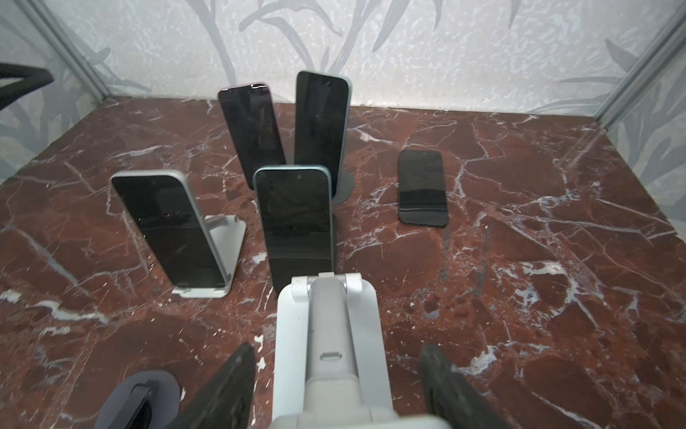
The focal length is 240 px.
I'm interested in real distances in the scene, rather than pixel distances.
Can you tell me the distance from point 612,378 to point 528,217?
18.7 cm

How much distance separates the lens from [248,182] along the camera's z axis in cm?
39.7

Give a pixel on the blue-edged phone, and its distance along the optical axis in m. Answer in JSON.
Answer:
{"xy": [293, 223], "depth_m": 0.242}

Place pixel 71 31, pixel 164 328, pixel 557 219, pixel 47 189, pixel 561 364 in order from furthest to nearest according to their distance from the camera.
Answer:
pixel 71 31, pixel 47 189, pixel 557 219, pixel 164 328, pixel 561 364

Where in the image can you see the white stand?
(330, 353)

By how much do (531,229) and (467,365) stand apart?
209 mm

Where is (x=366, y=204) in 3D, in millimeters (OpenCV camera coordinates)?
(50, -17, 383)

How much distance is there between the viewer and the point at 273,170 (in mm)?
218

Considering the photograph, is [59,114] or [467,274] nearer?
[467,274]

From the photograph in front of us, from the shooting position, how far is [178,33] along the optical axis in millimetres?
529

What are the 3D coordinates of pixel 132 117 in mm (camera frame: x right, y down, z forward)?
(-473, -219, 567)

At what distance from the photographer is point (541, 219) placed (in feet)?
1.15

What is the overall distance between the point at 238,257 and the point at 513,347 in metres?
0.35

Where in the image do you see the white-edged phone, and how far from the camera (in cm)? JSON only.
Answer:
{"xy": [167, 230], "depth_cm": 25.1}

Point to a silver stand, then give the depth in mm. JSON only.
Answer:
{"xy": [223, 237], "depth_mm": 352}

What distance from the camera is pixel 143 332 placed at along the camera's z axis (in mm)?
292

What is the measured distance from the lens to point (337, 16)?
18.10 inches

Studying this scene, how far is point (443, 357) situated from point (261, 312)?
25.9 centimetres

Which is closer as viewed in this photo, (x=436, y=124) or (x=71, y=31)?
(x=436, y=124)

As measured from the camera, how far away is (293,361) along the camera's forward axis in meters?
0.14

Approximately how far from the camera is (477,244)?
333 mm
